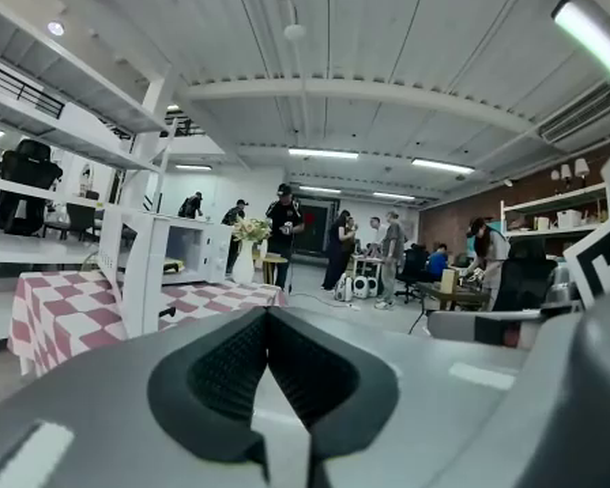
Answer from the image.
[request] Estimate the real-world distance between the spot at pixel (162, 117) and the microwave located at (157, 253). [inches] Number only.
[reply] 97.9
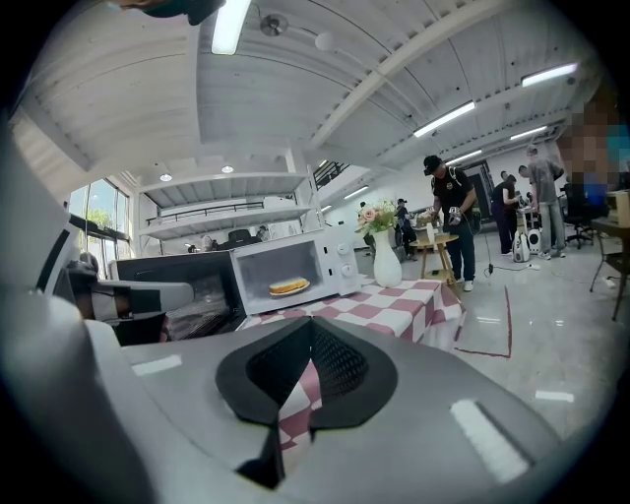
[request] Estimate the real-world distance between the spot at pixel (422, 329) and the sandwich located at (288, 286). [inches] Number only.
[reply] 17.4
